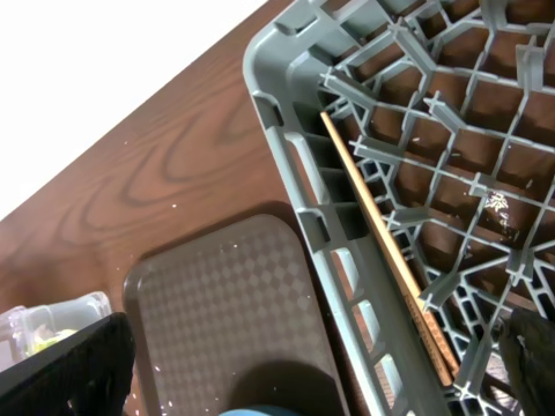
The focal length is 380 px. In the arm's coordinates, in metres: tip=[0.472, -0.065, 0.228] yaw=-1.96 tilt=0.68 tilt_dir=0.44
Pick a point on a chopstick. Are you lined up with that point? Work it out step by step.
Chopstick: pixel (429, 331)
Going straight down, the gripper lands at: (461, 255)
Gap right in the image: about -0.022 m
Gap up in the image: about -0.060 m
Image right, in the arm's axes = (cos(yaw), sin(yaw)) = (cos(-1.96), sin(-1.96)) = (-0.379, -0.925)
Image up, in the arm's axes = (-sin(yaw), cos(yaw)) = (0.925, -0.379)
Move = gap right * image right + gap up * image up = -0.022 * (-0.379, -0.925) + (-0.060) * (0.925, -0.379) = (-0.047, 0.043) m
New position = tip + move = (0.472, -0.065) + (-0.047, 0.043) = (0.425, -0.022) m
Length of the move = sqrt((-0.047)^2 + 0.043^2) = 0.064 m
Lined up (within 0.02 m)? 0.064 >= 0.02, so no
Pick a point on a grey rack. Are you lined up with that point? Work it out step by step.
Grey rack: pixel (309, 51)
Going straight down, the gripper lands at: (461, 255)
Gap right in the image: about -0.109 m
Gap up in the image: about 0.163 m
Image right, in the arm's axes = (cos(yaw), sin(yaw)) = (cos(-1.96), sin(-1.96)) = (-0.379, -0.925)
Image up, in the arm's axes = (-sin(yaw), cos(yaw)) = (0.925, -0.379)
Move = gap right * image right + gap up * image up = -0.109 * (-0.379, -0.925) + 0.163 * (0.925, -0.379) = (0.192, 0.039) m
New position = tip + move = (0.472, -0.065) + (0.192, 0.039) = (0.664, -0.026) m
Length of the move = sqrt(0.192^2 + 0.039^2) = 0.196 m
Lined up (within 0.02 m)? 0.196 >= 0.02, so no
